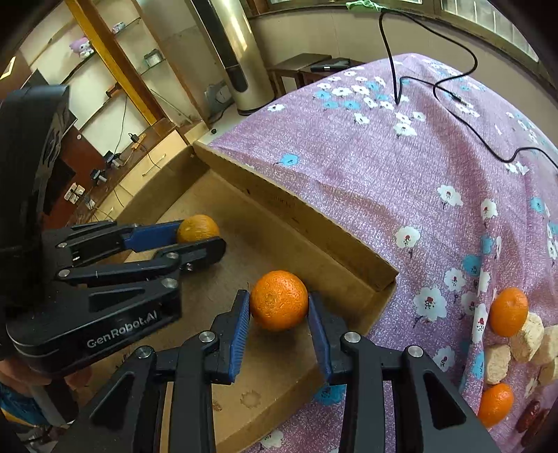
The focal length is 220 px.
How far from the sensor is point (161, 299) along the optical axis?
7.3cm

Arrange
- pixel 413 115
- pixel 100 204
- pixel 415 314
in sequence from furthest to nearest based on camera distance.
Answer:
pixel 100 204 → pixel 413 115 → pixel 415 314

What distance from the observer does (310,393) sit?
0.289 feet

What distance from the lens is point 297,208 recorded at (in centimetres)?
13.1

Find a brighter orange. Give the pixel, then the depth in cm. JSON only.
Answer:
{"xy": [279, 300], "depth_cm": 11.0}

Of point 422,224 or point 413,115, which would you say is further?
point 413,115

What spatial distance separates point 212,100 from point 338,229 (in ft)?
6.751

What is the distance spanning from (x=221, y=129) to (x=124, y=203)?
101.7 cm

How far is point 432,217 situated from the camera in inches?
5.39

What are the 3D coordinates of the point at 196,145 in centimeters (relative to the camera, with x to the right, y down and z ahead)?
(-7.2, -8.7, 17.2)

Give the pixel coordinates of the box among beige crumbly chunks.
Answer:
(527, 336)

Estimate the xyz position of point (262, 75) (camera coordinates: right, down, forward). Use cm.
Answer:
(-10.7, -133.5, 135.6)

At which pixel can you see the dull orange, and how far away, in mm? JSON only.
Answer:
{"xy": [199, 228], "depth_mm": 142}

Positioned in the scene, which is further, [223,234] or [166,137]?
[166,137]

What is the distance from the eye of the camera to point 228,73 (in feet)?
4.127

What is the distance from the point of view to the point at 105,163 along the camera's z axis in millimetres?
1260

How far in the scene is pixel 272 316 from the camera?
0.357 ft

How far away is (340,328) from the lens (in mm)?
85

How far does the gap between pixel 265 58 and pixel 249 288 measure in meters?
1.977

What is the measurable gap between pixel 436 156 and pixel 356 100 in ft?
0.406
